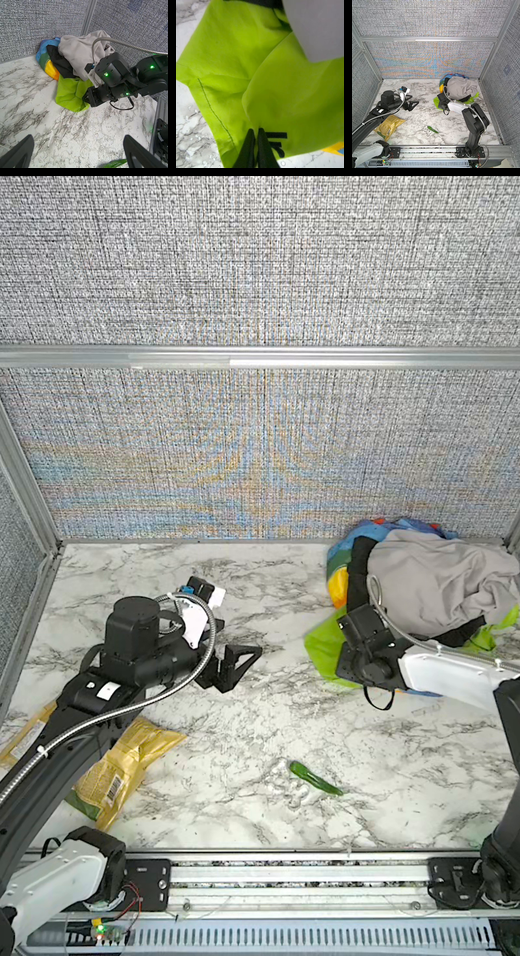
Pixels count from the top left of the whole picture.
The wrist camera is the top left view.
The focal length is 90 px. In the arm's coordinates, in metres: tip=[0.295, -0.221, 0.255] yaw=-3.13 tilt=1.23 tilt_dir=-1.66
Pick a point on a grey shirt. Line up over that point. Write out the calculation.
Grey shirt: pixel (78, 49)
Where the gripper would land: (54, 167)
Error right in the image ≈ 0.034 m
Error up in the image ≈ 0.388 m
Image right, in the arm's axes = (cos(yaw), sin(yaw)) = (cos(-3.13), sin(-3.13)) = (-1.000, -0.012)
Image up, in the arm's axes = (-sin(yaw), cos(yaw)) = (0.012, -1.000)
Move = error right × image right + error up × image up = 0.034 × (-1.000, -0.012) + 0.388 × (0.012, -1.000) = (-0.029, -0.388) m
Target = tip + move = (0.295, -0.221) + (-0.029, -0.388) = (0.266, -0.609) m
Length of the move = √((-0.029)² + (-0.388)²) = 0.389 m
Lined up before the move (within 0.02 m)? 0.389 ≥ 0.02, so no
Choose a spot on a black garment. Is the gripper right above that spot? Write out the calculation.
Black garment: pixel (59, 61)
Where the gripper would land: (54, 167)
Error right in the image ≈ -0.043 m, ignoring height (the point only appears right of the landing spot because of the viewpoint)
Error up in the image ≈ 0.372 m
Image right, in the arm's axes = (cos(yaw), sin(yaw)) = (cos(-3.13), sin(-3.13)) = (-1.000, -0.012)
Image up, in the arm's axes = (-sin(yaw), cos(yaw)) = (0.012, -1.000)
Move = error right × image right + error up × image up = -0.043 × (-1.000, -0.012) + 0.372 × (0.012, -1.000) = (0.047, -0.371) m
Target = tip + move = (0.295, -0.221) + (0.047, -0.371) = (0.342, -0.592) m
Length of the move = √(0.047² + (-0.371)²) = 0.374 m
Lined up (within 0.02 m)? 0.374 ≥ 0.02, so no
